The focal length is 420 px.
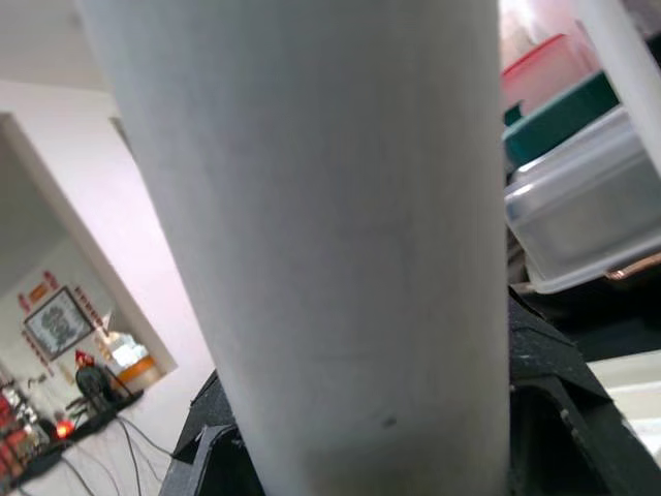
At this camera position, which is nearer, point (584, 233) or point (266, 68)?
point (266, 68)

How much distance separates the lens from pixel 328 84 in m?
0.041

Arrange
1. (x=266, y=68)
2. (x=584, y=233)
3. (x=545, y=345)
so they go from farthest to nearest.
(x=584, y=233) > (x=545, y=345) > (x=266, y=68)

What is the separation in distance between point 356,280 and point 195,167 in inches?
0.87

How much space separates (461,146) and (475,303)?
0.021 m

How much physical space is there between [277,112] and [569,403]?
0.184 feet

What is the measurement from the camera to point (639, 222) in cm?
45.5

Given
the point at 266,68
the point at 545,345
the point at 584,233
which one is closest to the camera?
the point at 266,68

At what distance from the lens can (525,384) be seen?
0.062 m

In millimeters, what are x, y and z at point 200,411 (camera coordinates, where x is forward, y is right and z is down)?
(69, -22, 28)

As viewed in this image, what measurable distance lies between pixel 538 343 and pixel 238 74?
61 millimetres

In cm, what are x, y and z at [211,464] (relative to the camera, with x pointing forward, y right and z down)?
(6.1, -1.7, 3.2)

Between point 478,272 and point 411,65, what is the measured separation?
27 mm

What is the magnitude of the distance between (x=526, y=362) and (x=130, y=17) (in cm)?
6.9

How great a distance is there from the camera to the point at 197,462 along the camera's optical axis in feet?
0.197

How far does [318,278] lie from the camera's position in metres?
0.048

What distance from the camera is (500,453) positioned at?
0.061m

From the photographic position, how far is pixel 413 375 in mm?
55

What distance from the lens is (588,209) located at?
0.480 metres

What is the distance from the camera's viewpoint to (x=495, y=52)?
48 mm

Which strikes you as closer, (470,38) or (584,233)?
(470,38)

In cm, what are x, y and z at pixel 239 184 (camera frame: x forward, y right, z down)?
(4.5, -1.0, -0.6)

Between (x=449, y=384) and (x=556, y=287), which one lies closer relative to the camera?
(x=449, y=384)
